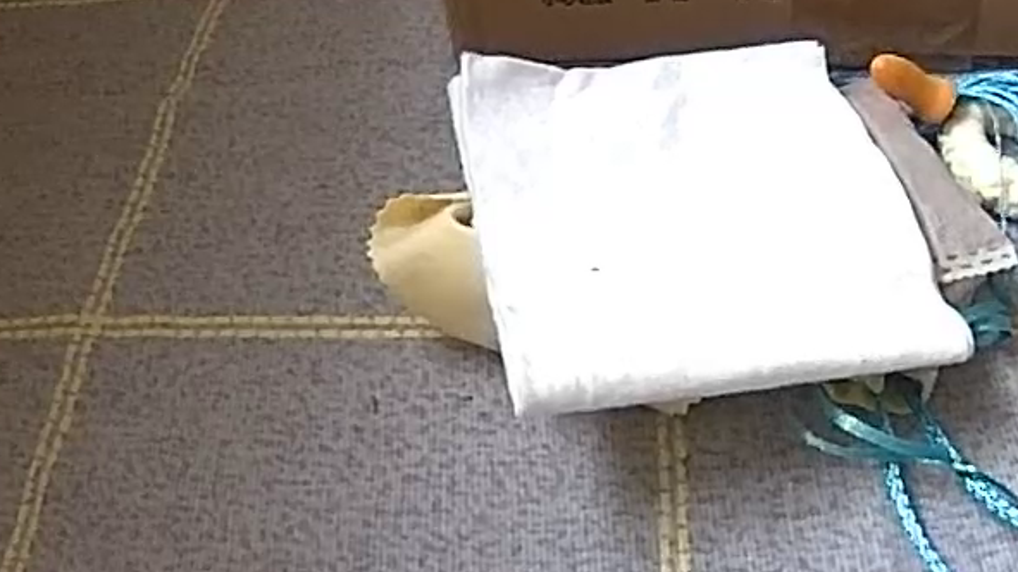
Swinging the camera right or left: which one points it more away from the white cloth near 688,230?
left
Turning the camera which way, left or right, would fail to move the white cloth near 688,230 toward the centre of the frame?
left
